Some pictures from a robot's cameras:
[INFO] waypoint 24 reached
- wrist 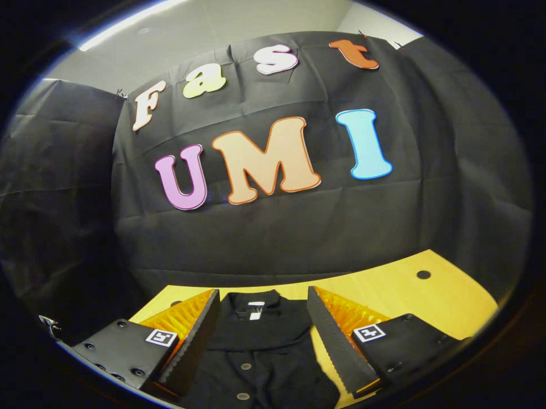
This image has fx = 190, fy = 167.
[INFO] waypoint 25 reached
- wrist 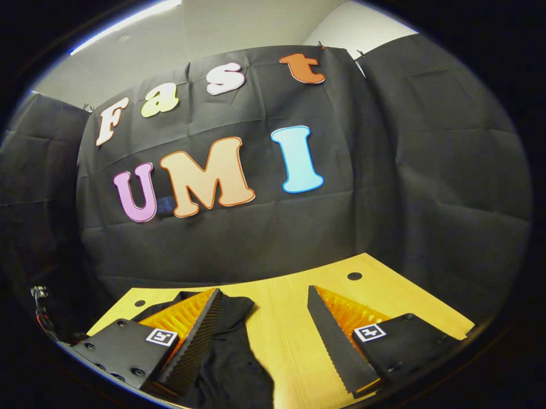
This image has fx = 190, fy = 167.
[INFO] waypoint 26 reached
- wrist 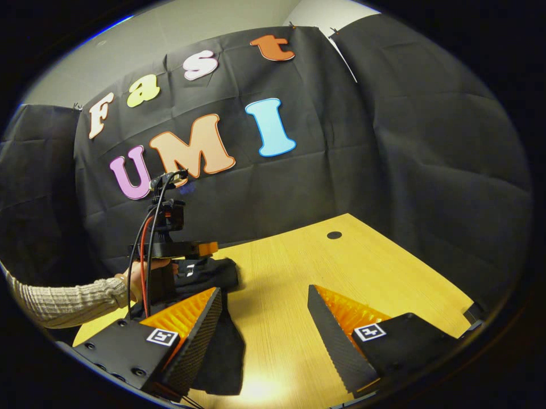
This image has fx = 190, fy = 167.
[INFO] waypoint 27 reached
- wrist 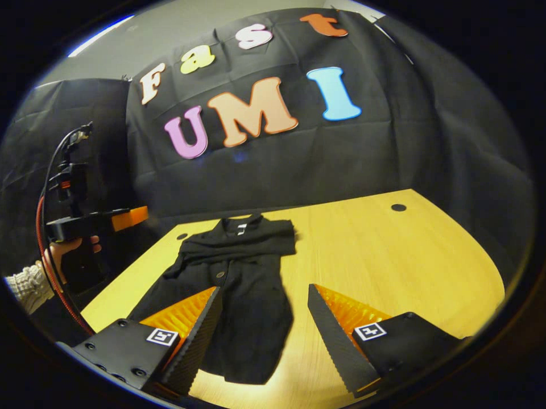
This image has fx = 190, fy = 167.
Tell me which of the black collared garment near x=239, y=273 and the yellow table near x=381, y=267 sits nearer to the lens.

The yellow table.

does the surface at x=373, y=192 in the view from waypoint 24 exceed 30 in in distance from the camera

No.

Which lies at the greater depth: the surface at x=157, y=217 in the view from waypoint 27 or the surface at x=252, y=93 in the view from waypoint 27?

The surface at x=157, y=217 in the view from waypoint 27.

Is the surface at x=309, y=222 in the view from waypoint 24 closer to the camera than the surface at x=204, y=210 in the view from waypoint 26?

Yes.

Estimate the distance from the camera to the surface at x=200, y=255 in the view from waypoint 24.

29 in.

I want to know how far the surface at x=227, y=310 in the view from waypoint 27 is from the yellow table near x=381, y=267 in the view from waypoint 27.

12 in.

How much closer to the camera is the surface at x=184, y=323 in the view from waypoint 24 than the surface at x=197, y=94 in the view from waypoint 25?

24 in.

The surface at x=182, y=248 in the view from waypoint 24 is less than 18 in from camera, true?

No.

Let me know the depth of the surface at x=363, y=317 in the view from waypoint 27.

3 in.

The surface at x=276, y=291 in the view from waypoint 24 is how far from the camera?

21 in.

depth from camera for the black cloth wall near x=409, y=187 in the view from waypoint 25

27 in.

